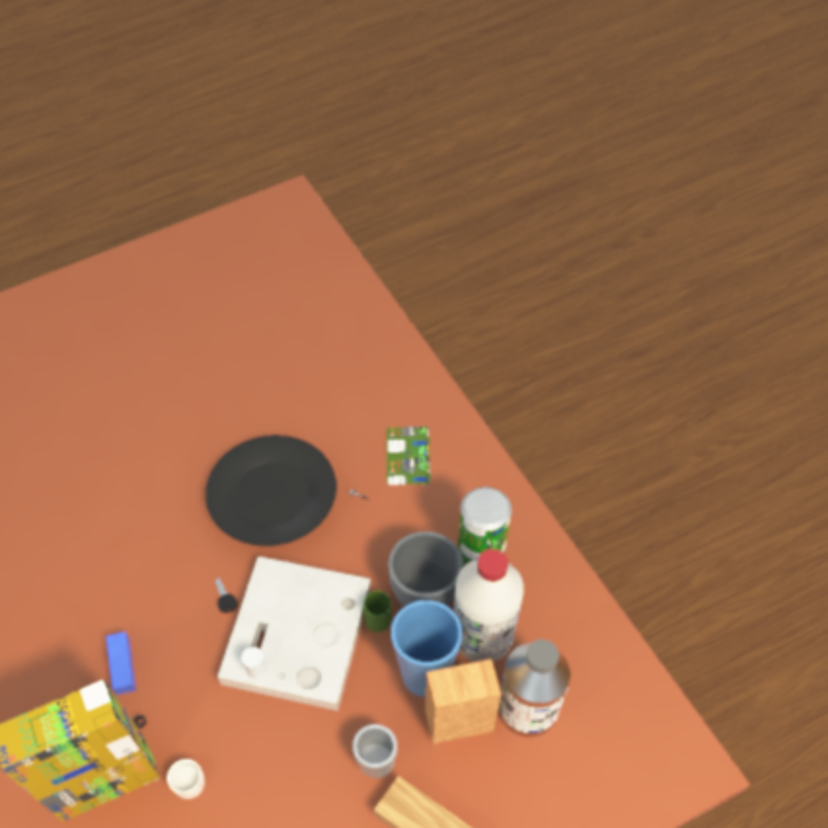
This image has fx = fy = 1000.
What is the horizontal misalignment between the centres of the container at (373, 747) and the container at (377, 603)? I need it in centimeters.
16.2 centimeters

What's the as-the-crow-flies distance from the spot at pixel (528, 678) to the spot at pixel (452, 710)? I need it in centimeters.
8.1 centimeters

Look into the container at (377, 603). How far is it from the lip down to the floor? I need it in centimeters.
4.0 centimeters

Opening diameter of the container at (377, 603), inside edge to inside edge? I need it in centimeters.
2.9 centimeters

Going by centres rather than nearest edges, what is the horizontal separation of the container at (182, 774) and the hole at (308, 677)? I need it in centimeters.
16.5 centimeters

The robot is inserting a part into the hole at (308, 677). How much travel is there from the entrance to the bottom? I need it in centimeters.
1.2 centimeters

